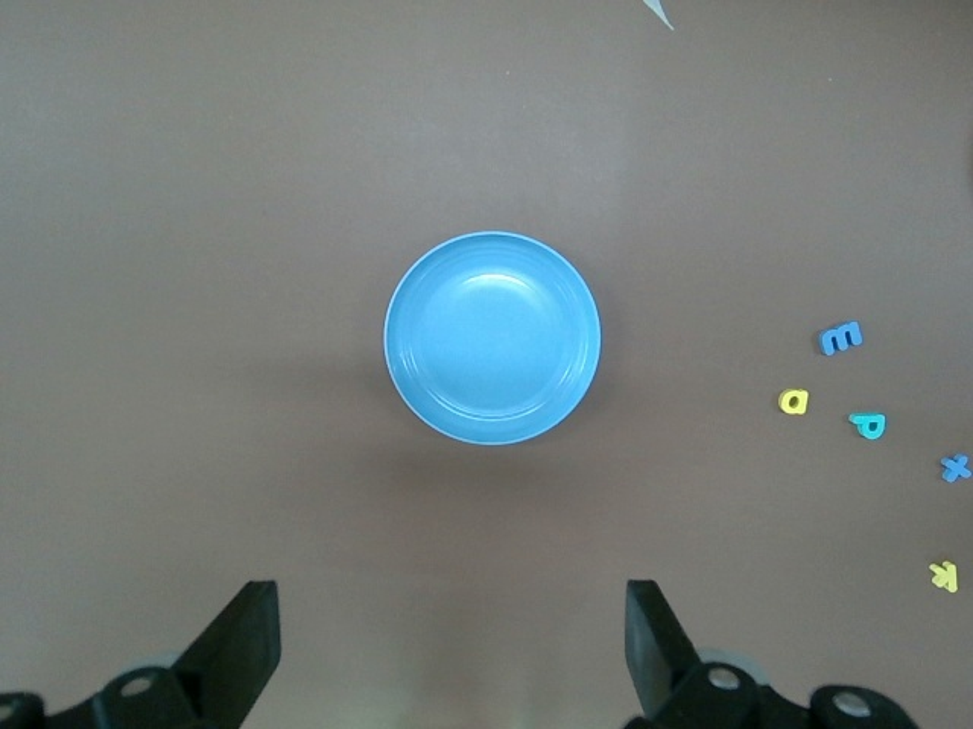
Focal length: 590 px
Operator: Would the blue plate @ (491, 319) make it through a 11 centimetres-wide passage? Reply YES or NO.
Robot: NO
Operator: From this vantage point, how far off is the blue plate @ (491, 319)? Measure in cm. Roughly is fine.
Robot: 55 centimetres from the camera.
